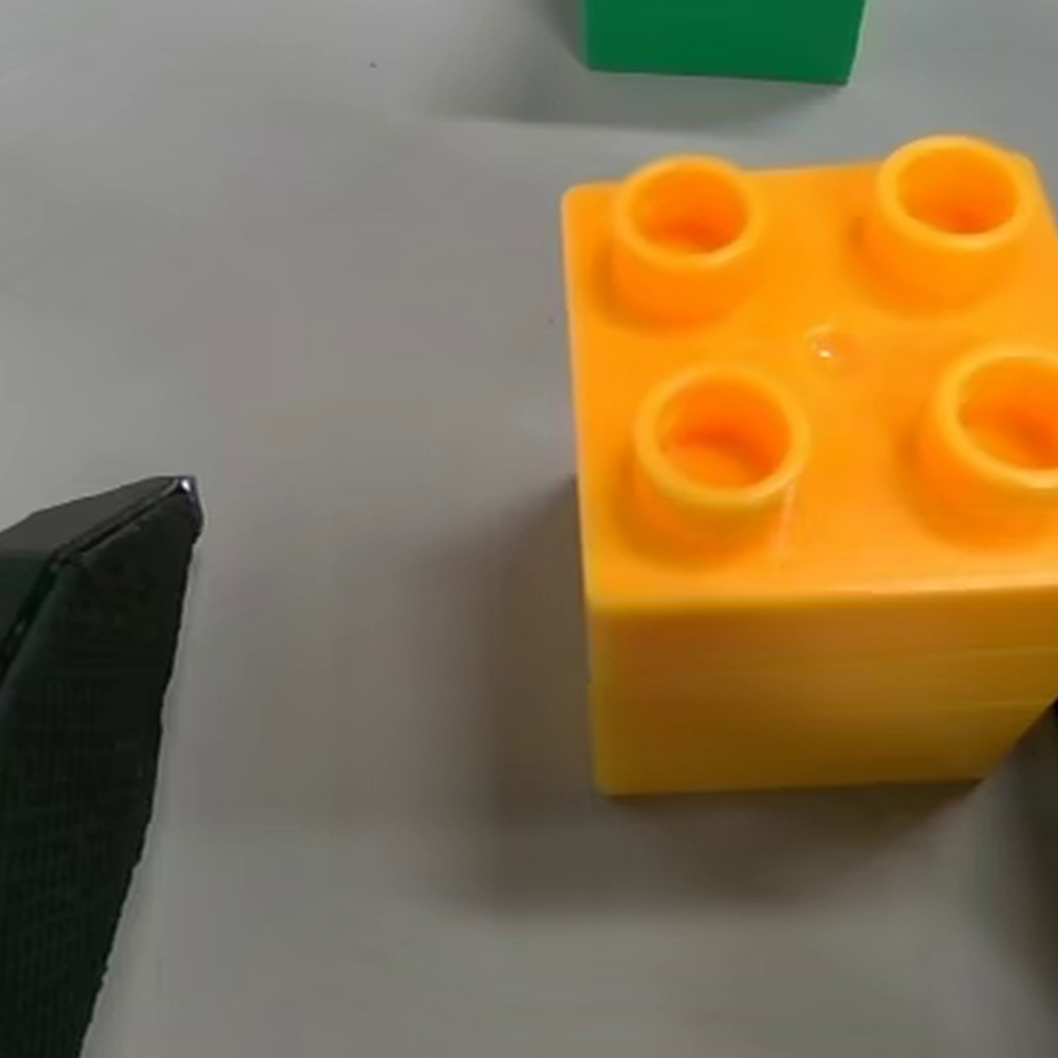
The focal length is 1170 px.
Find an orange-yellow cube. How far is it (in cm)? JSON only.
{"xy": [875, 524], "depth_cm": 6.7}
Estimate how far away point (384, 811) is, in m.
0.090
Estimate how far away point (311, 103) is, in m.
0.136
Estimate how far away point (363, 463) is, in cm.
10.8
